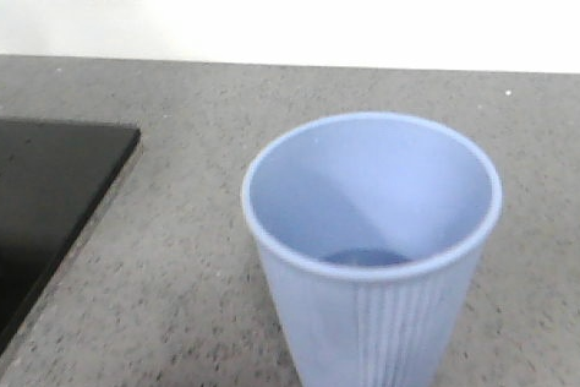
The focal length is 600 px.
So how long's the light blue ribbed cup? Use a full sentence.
The length of the light blue ribbed cup is about 10.5 centimetres.
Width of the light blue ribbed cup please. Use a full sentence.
A grasp on the light blue ribbed cup requires a jaw opening of about 7.4 centimetres.
